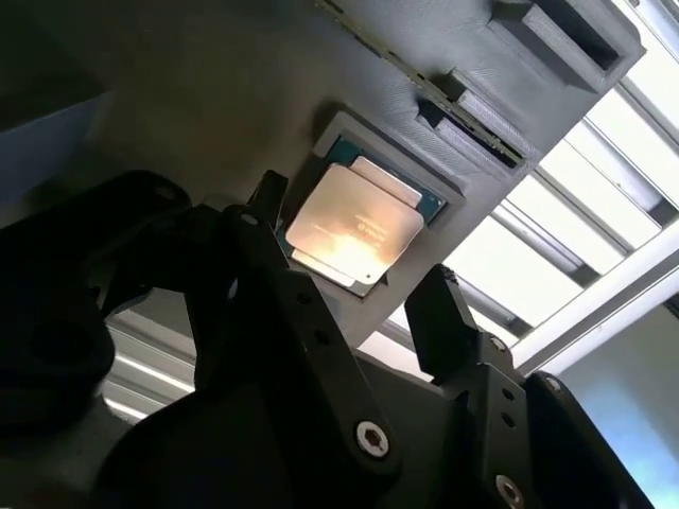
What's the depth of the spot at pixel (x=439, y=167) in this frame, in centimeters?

15.8 centimeters

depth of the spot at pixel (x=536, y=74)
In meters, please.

0.140 meters

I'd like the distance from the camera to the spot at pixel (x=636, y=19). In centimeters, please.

14.2 centimeters

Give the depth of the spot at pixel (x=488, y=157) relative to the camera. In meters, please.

0.133 meters

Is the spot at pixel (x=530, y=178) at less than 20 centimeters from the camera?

Yes

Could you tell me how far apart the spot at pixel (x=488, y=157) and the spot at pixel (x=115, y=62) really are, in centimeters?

12.7 centimeters

